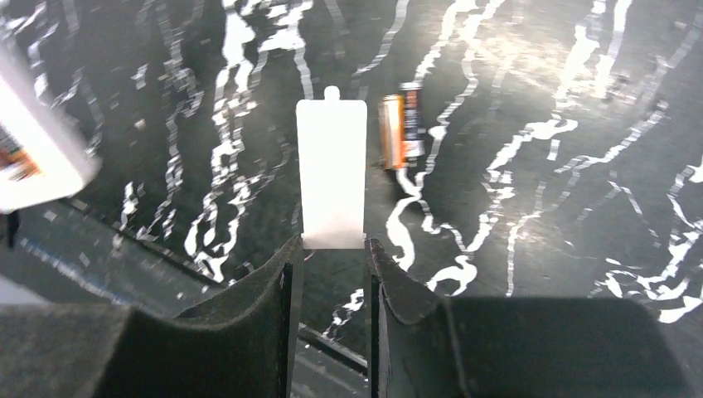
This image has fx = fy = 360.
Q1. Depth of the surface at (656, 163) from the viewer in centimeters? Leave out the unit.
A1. 18.5

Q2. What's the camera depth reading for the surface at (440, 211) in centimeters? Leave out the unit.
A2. 22.5

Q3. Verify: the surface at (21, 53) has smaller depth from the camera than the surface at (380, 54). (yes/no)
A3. No

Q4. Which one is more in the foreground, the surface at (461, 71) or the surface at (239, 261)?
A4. surface at (461, 71)

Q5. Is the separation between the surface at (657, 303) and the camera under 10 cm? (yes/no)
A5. No

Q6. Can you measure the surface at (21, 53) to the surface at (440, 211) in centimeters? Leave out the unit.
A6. 34.5

